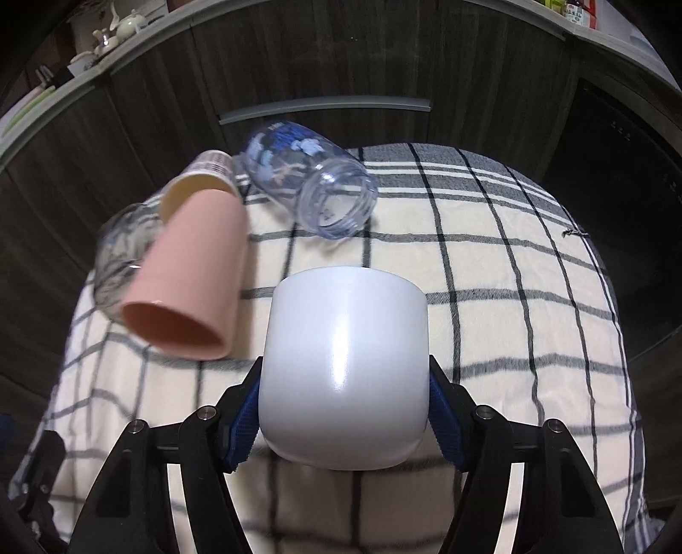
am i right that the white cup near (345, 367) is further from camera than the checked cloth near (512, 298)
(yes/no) No
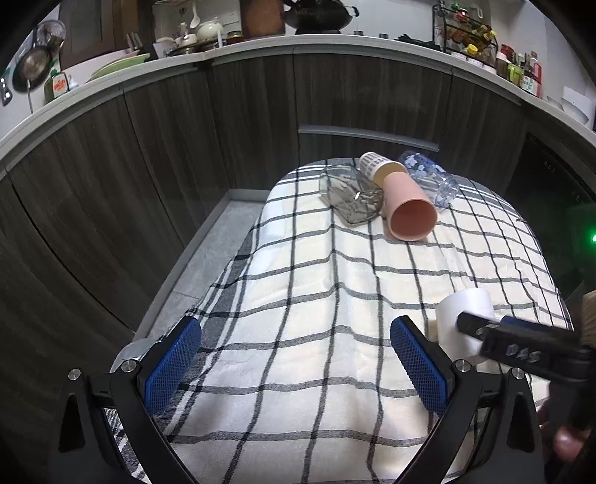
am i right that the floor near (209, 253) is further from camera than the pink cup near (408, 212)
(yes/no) Yes
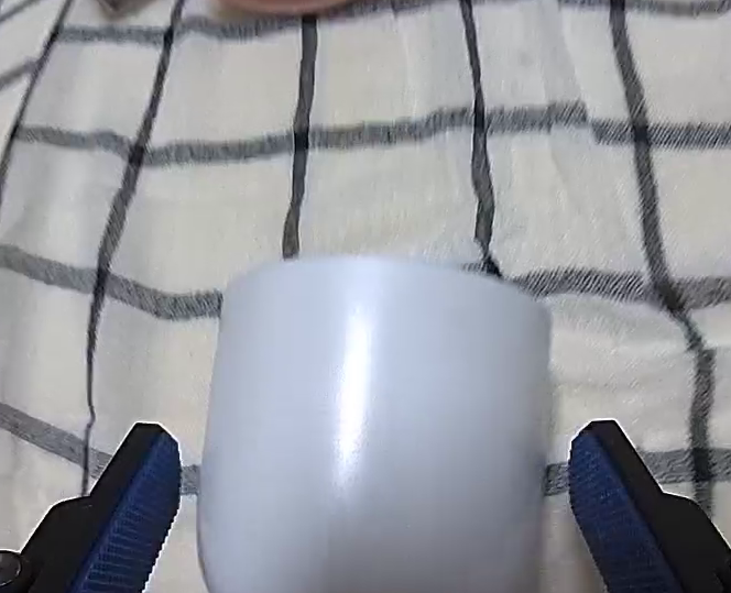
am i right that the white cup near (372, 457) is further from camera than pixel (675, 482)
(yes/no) No
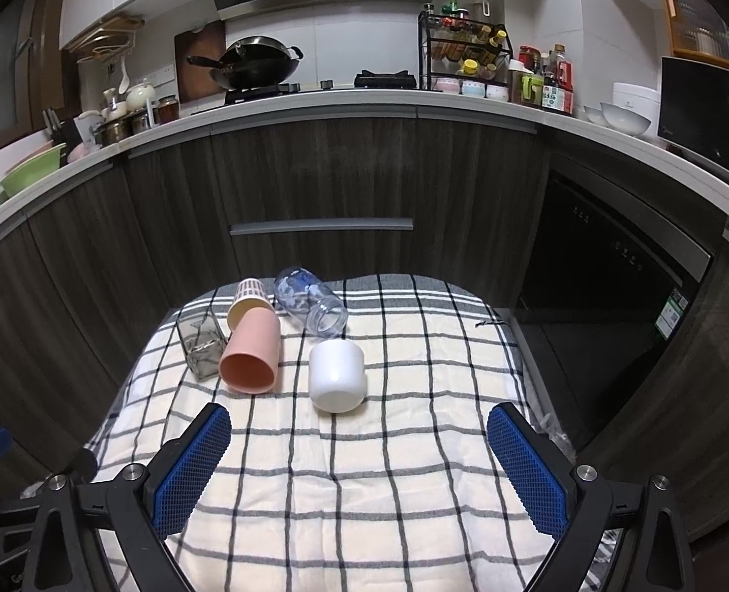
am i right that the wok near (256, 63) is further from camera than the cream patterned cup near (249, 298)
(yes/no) Yes
